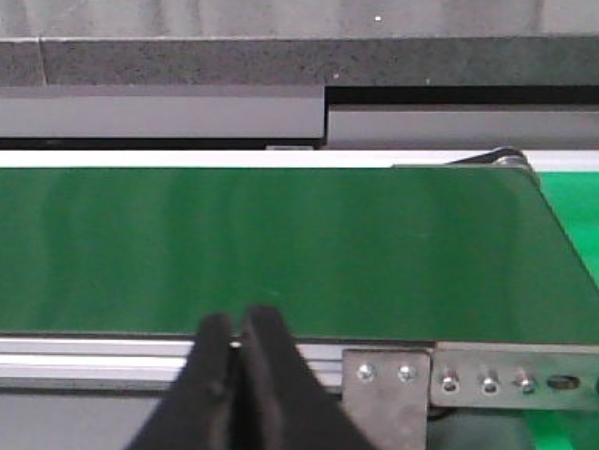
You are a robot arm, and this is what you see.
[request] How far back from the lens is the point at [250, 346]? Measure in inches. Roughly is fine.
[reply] 4 inches.
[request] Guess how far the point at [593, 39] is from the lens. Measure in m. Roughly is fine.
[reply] 0.56 metres.
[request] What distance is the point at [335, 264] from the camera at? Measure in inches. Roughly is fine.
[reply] 14 inches.
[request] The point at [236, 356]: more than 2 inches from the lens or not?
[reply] Yep.
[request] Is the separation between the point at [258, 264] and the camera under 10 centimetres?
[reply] Nope.
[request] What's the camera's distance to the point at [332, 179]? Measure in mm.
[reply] 420 millimetres.
